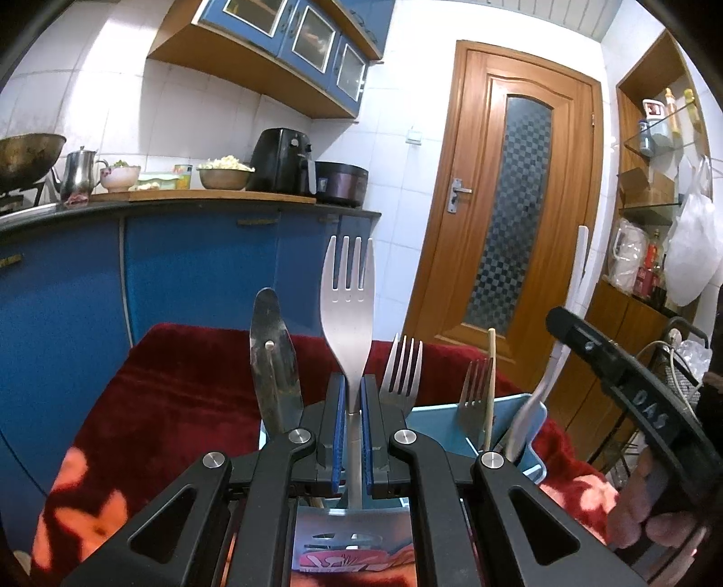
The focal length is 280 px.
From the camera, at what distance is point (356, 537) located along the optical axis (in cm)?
9.9

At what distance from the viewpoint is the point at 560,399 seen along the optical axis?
103.1 cm

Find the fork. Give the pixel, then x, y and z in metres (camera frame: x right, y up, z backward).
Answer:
(347, 306), at (-0.004, 0.001, -0.124)

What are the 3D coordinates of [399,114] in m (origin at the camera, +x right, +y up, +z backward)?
(0.234, 1.030, -1.209)

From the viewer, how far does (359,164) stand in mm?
1374

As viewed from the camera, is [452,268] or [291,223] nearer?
[291,223]

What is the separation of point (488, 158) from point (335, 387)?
4.704 feet

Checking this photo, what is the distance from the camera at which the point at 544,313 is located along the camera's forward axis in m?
1.20

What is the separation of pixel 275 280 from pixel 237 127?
78.0cm

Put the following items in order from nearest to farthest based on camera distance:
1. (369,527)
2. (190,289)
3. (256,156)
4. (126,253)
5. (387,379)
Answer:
(369,527) < (387,379) < (126,253) < (190,289) < (256,156)

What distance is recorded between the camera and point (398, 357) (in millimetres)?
156

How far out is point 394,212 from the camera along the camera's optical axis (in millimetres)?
1388

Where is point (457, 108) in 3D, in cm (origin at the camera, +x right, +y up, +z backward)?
(52.5, 102.8, -108.3)

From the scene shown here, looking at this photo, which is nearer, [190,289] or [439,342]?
[190,289]

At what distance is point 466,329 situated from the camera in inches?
55.15

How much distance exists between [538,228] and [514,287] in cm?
33.5

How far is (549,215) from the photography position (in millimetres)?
1070

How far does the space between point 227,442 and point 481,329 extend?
1406 millimetres

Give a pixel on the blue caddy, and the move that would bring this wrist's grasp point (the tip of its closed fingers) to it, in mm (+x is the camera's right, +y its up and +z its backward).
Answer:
(440,427), offset (56, -42, -34)
